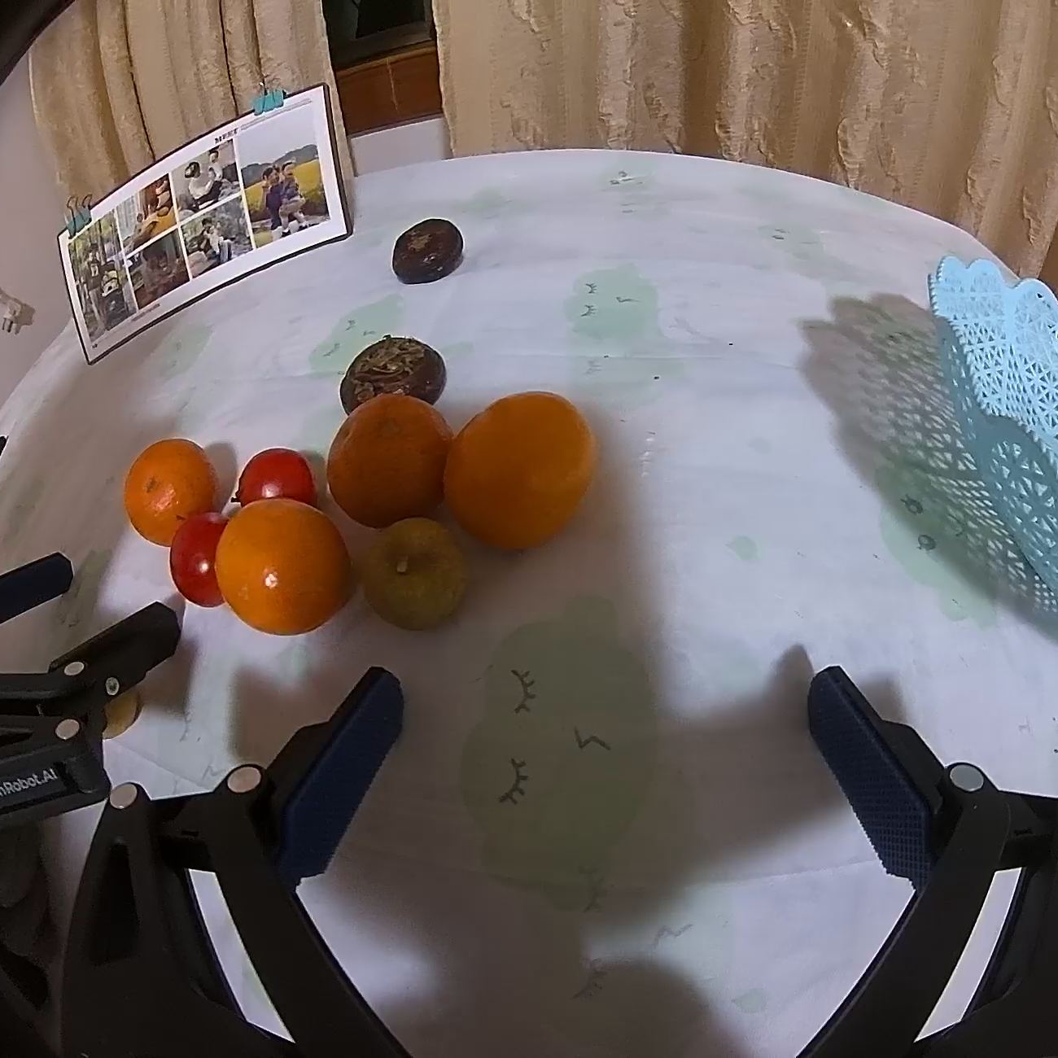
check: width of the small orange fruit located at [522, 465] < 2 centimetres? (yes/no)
No.

